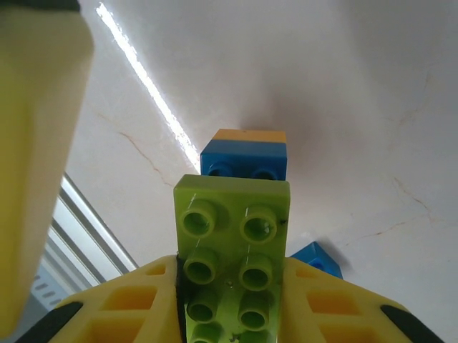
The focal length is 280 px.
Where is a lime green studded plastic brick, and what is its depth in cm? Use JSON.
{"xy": [232, 218], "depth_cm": 7.6}
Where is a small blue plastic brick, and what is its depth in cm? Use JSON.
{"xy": [232, 158], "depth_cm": 10.1}
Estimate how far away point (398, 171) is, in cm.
18.3
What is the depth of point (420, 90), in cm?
16.3
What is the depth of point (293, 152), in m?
0.189
